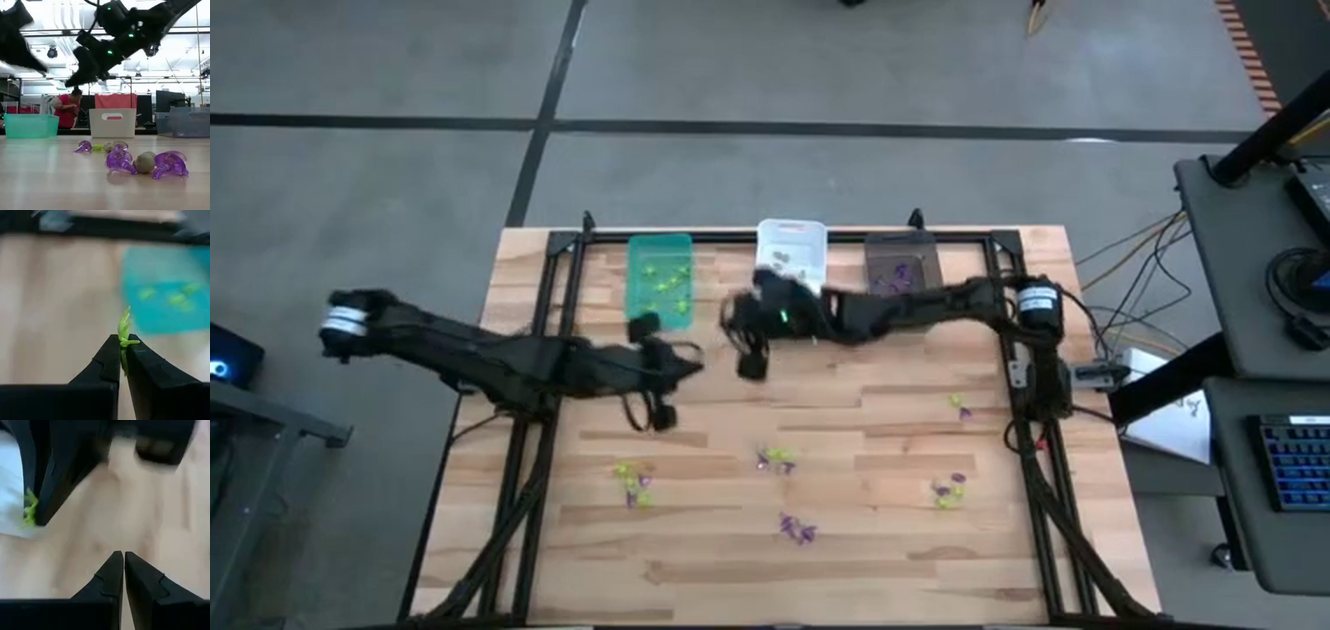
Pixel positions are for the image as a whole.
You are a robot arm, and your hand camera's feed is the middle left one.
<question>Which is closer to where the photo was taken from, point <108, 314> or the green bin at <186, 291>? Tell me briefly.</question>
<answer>The closer one is point <108, 314>.</answer>
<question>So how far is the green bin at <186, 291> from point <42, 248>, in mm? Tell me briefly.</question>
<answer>Approximately 268 millimetres.</answer>
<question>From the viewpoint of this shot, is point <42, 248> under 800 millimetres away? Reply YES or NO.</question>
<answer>YES</answer>
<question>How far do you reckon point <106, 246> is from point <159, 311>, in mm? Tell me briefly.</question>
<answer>Somewhere around 200 millimetres.</answer>
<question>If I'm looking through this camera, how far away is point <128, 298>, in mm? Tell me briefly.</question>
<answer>Roughly 289 millimetres from the viewpoint.</answer>
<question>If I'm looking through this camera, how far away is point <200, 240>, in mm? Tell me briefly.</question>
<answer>Looks like 417 millimetres.</answer>
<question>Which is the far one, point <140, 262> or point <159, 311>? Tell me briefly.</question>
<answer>That would be point <140, 262>.</answer>
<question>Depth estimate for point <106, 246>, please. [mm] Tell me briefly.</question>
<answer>It's about 378 millimetres away.</answer>
